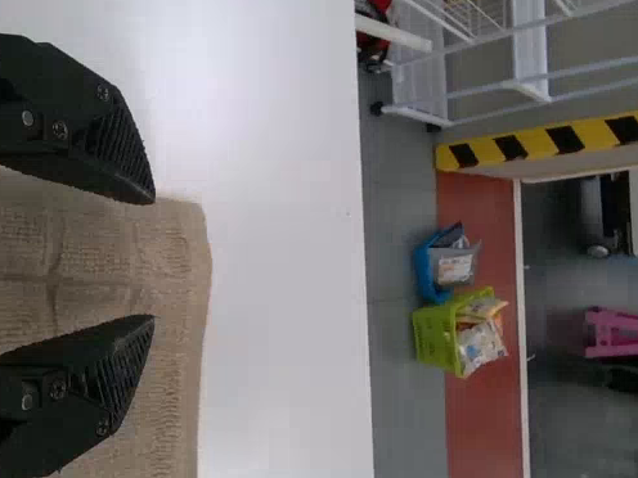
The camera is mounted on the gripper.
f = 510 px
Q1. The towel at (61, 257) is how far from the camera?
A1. 0.20 m

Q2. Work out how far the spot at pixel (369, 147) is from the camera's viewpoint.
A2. 1.71 m

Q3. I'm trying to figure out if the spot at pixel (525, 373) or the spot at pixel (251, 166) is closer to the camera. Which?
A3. the spot at pixel (251, 166)

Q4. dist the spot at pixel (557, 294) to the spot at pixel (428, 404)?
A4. 1.67 m

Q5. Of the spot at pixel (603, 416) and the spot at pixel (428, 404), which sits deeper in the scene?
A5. the spot at pixel (603, 416)

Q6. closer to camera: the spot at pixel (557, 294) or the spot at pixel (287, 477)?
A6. the spot at pixel (287, 477)

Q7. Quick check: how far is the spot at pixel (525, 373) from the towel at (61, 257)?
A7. 2.91 m

